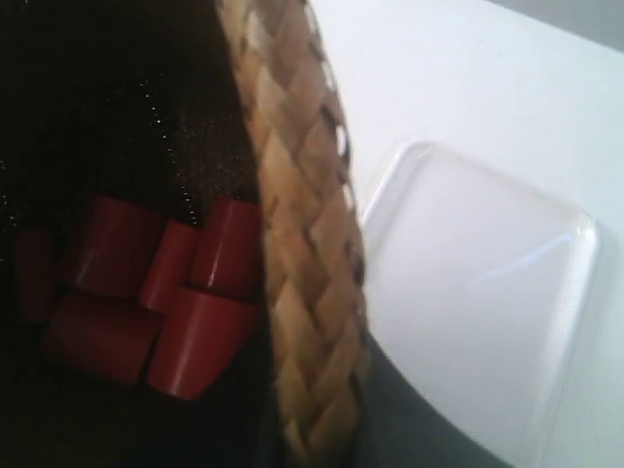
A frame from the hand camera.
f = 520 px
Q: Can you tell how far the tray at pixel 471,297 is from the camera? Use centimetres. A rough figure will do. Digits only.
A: 43
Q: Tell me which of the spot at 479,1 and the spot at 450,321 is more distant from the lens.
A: spot at 479,1
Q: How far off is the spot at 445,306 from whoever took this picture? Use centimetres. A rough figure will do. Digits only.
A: 43
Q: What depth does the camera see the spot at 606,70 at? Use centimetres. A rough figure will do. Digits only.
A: 56
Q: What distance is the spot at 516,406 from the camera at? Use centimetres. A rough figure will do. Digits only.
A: 40
